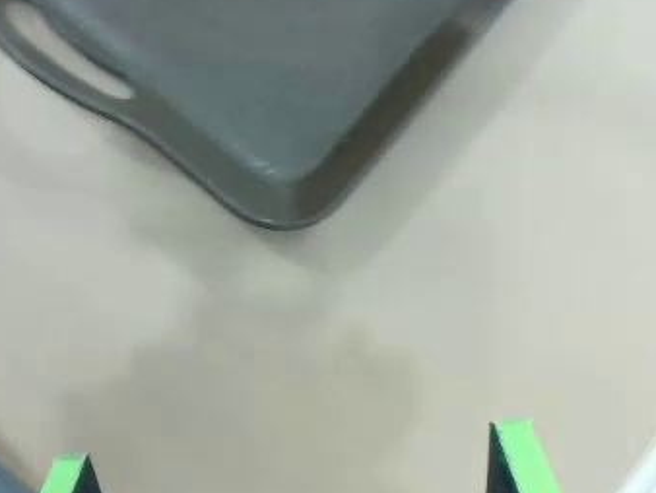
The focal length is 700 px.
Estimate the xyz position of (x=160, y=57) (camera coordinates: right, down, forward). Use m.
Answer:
(-0.076, -0.089, 0.313)

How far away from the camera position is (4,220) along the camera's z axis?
30.5cm

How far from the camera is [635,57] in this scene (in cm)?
34.9

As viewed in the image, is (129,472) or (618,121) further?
(618,121)

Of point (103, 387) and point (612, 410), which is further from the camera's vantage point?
point (612, 410)

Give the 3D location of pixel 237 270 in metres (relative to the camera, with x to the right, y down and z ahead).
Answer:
(-0.041, 0.011, 0.318)

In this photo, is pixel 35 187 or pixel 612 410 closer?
pixel 35 187

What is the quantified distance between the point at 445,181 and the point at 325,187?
0.211 ft

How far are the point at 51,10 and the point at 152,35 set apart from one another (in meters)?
0.052

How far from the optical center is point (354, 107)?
324mm

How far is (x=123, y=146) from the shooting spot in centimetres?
31.3

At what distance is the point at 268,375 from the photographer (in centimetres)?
31.8

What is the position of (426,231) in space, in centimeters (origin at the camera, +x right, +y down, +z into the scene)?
(4.6, -0.7, 33.0)

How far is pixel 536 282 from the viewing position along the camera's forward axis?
1.106 ft

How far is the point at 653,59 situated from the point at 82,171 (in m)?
0.303

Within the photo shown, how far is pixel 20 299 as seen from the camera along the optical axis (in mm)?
304

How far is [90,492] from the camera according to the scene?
0.130m

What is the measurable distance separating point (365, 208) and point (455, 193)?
0.044 meters

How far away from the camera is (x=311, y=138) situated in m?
0.321

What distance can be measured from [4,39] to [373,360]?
220mm

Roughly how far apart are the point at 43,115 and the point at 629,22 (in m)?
0.308
